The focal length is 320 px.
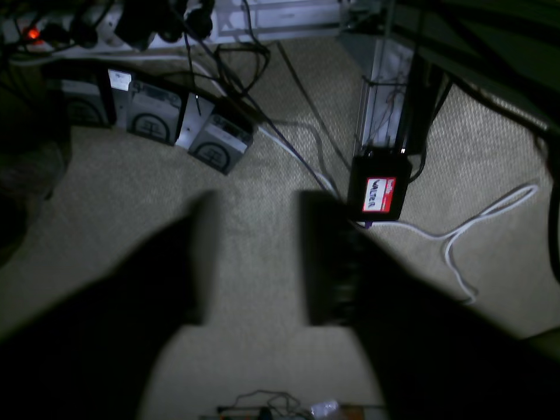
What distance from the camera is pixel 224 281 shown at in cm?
84.5

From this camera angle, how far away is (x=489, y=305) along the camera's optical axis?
3.004 ft

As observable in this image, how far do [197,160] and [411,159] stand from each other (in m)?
0.40

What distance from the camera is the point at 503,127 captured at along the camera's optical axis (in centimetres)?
59.4

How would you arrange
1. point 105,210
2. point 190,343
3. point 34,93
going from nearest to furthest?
point 34,93 < point 105,210 < point 190,343

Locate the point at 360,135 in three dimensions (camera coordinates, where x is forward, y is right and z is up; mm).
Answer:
(556, 138, 128)

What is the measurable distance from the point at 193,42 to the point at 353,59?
9.58 inches

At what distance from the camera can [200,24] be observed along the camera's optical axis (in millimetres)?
408

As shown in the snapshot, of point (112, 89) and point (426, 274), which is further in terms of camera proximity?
point (426, 274)

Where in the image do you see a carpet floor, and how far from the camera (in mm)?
(129, 186), 668 mm

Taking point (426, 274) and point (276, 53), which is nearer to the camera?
point (276, 53)

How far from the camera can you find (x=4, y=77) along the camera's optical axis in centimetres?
48.7

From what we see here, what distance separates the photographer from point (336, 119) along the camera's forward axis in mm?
587

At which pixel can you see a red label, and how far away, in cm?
(378, 189), 57.5 cm

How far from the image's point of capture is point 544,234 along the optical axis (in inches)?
29.20

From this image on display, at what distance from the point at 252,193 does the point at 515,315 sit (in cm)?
84.7

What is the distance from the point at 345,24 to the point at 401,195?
29.9 centimetres

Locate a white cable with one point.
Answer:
(465, 228)

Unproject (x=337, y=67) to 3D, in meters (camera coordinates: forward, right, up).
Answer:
(0.532, 0.094, 0.235)

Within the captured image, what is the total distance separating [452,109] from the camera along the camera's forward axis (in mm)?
579
